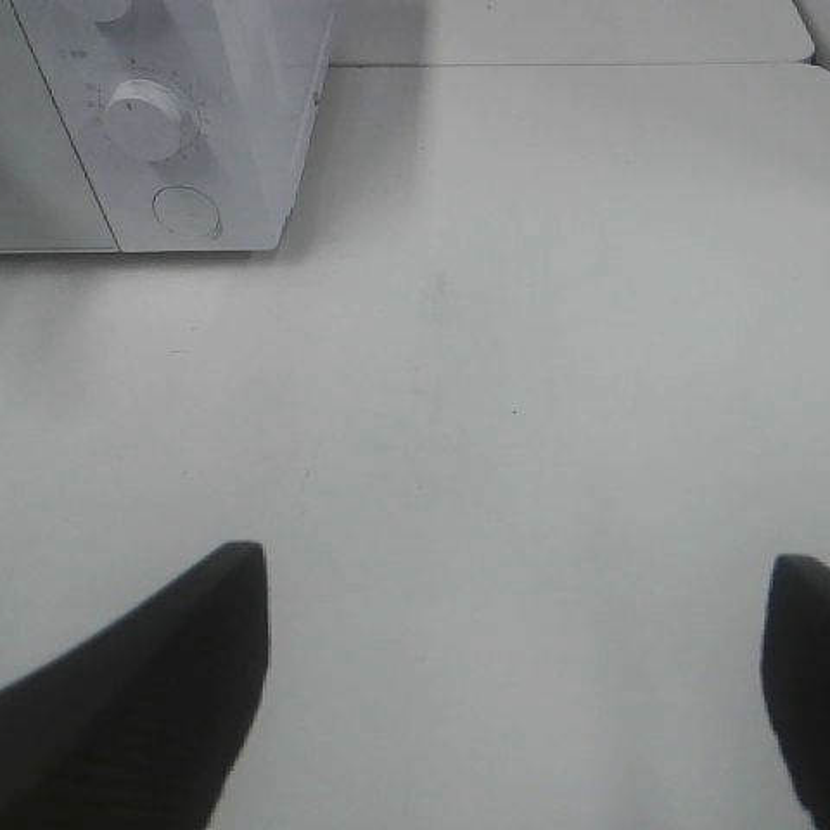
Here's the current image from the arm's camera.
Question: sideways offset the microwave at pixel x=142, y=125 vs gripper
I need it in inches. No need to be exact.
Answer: From here, 7 inches to the left.

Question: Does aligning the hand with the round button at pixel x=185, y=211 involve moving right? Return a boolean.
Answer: False

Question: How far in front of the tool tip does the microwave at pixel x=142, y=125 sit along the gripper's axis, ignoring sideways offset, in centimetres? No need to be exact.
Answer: 34 centimetres more.

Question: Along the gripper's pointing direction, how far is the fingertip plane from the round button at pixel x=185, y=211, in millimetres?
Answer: Something like 384 millimetres.

